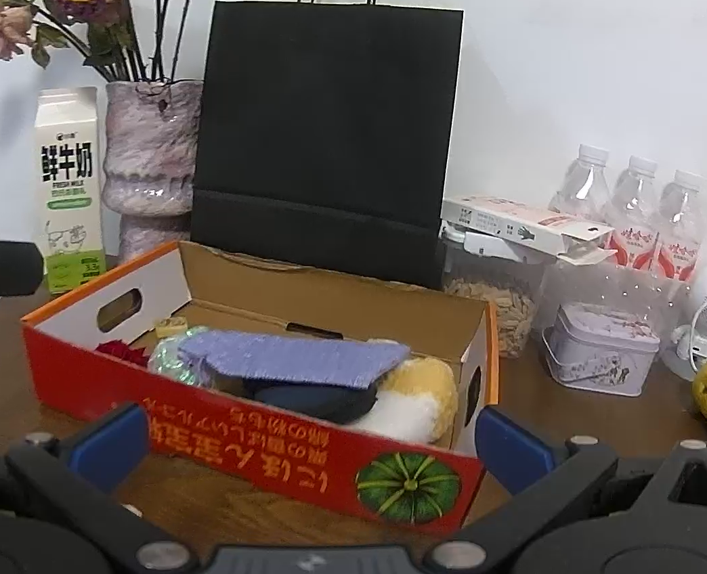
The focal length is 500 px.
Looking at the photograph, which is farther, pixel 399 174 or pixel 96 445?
pixel 399 174

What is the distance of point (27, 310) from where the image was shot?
46.3 cm

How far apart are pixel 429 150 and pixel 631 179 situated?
25.1 cm

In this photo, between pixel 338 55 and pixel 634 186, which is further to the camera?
pixel 634 186

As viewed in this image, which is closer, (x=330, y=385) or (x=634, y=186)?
(x=330, y=385)

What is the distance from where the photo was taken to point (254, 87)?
450mm

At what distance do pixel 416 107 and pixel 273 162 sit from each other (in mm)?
147

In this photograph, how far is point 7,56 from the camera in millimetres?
375

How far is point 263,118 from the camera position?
0.458 m

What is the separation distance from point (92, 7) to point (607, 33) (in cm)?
52.8

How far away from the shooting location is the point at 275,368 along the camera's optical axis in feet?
1.028

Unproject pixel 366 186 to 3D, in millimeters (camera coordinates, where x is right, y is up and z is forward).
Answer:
(12, 92, 455)

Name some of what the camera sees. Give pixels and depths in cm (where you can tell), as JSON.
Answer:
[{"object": "yellow-and-white plush", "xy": [421, 397], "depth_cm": 32.1}, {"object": "tin", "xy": [601, 353], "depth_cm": 43.8}, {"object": "seed jar", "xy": [496, 302]}, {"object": "box", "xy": [76, 377], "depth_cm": 30.0}]

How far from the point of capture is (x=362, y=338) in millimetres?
490

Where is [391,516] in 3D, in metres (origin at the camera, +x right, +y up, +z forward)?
(0.024, -0.135, 0.274)

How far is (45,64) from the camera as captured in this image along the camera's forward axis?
1.387 ft

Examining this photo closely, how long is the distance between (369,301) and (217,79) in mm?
265

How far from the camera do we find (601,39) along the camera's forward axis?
0.459 meters
